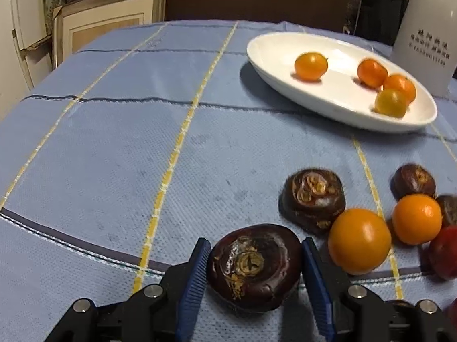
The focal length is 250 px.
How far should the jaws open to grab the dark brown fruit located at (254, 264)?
0.04 meters
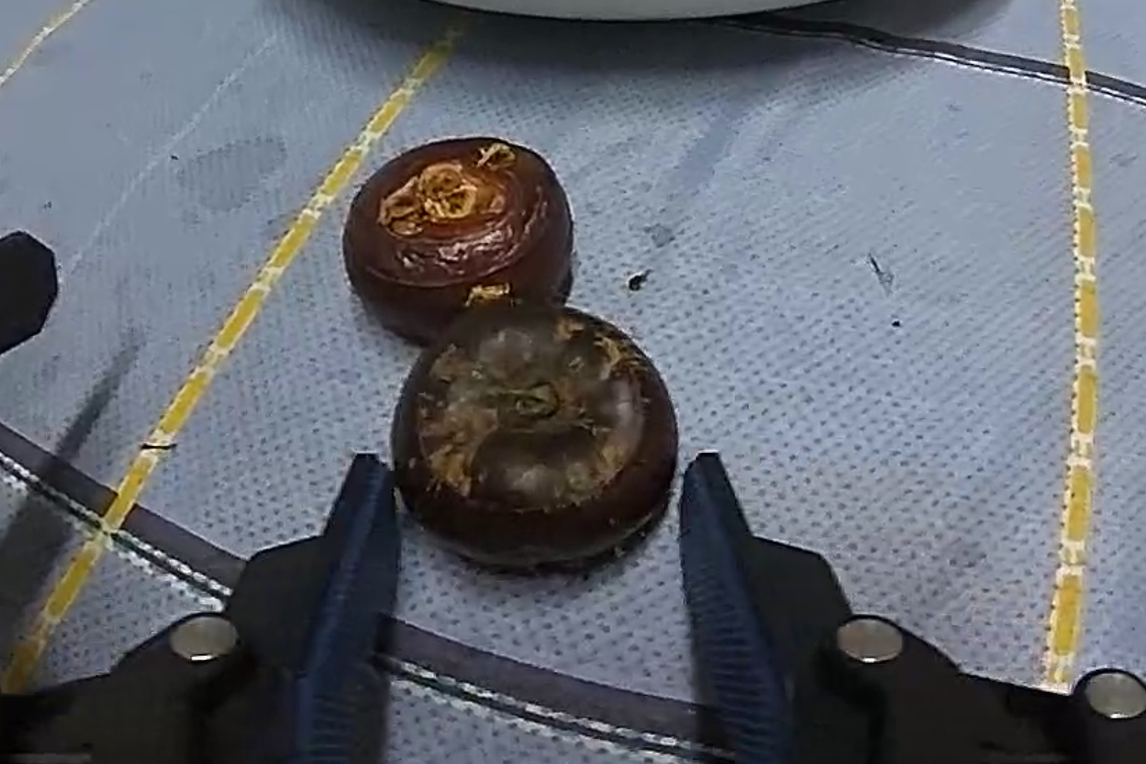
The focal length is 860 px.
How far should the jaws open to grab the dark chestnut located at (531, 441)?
0.04 meters
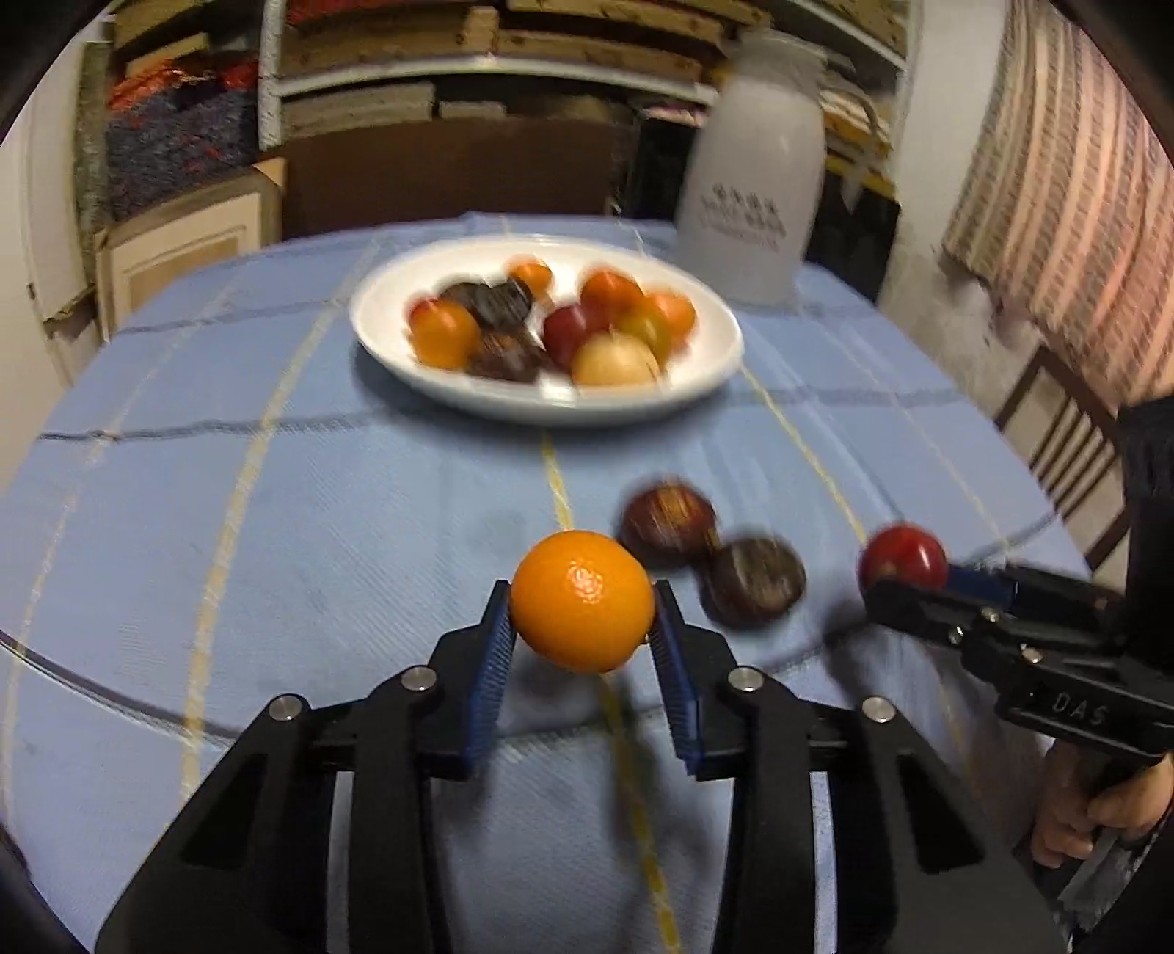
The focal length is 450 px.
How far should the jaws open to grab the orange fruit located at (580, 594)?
0.04 meters
